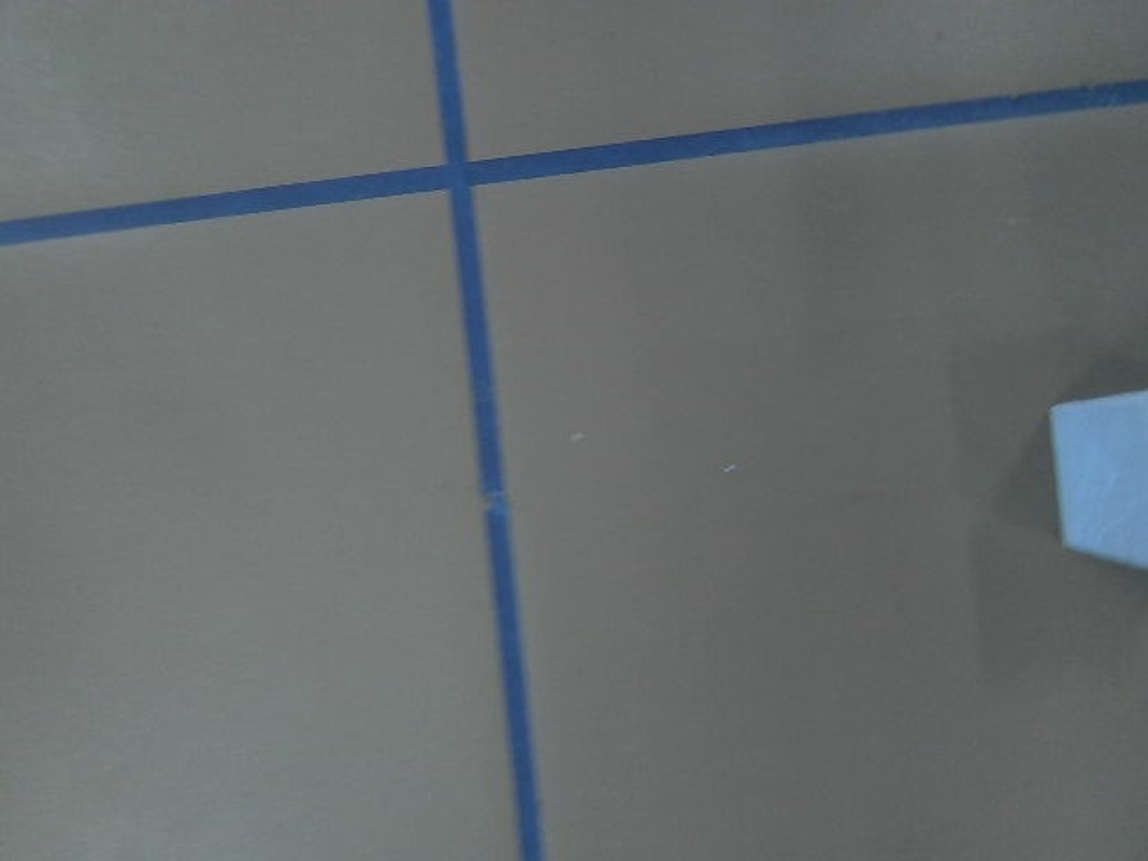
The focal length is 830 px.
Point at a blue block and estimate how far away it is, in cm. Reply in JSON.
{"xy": [1098, 434], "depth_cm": 34.0}
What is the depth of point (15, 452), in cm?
35.0
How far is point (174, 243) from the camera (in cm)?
34.9
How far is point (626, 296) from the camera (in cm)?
35.2
